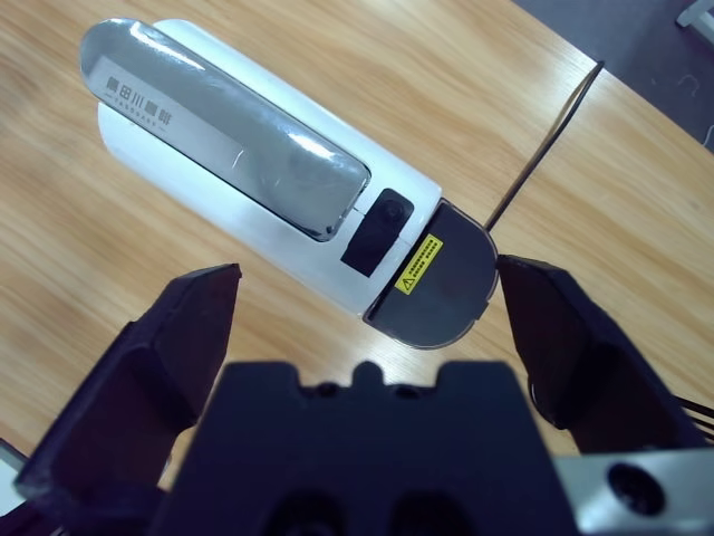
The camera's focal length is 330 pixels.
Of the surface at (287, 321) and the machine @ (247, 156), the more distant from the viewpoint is the surface at (287, 321).
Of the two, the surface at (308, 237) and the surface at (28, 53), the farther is the surface at (28, 53).
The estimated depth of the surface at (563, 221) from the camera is 41 cm.
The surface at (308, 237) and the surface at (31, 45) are 50 cm apart.
